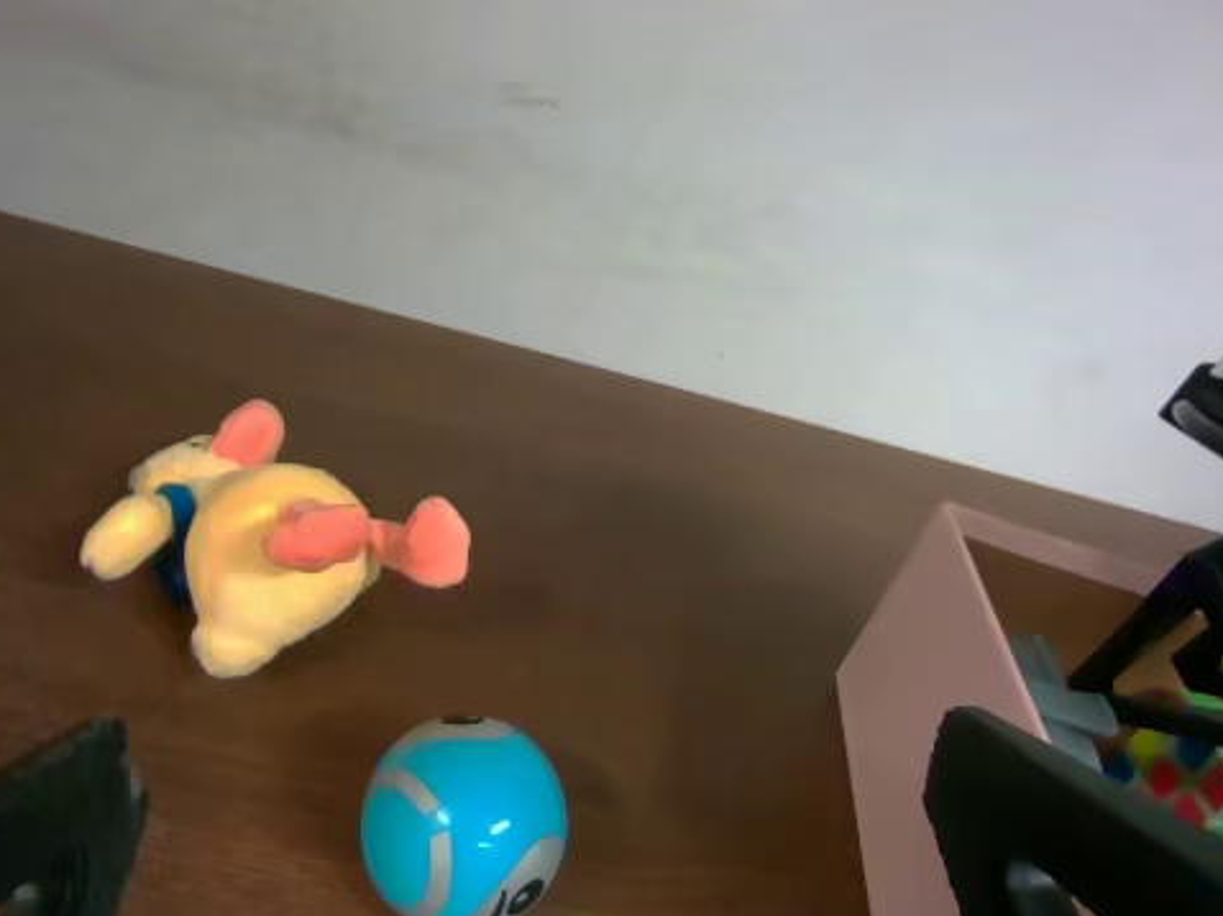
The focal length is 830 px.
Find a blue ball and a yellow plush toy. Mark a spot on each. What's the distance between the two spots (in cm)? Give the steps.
Blue ball: at (464, 802), depth ~ 21.6 cm
Yellow plush toy: at (264, 541), depth ~ 25.5 cm
Gap in the image plane ~ 9.2 cm
Depth gap = 25.5 - 21.6 = 3.9 cm
Total distance = sqrt(gap in the image plane**2 + depth gap**2) = sqrt(9.2**2 + 3.9**2) = 10.0 cm
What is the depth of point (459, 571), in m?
0.30
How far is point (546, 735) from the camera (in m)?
0.31
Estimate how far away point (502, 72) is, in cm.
52.4
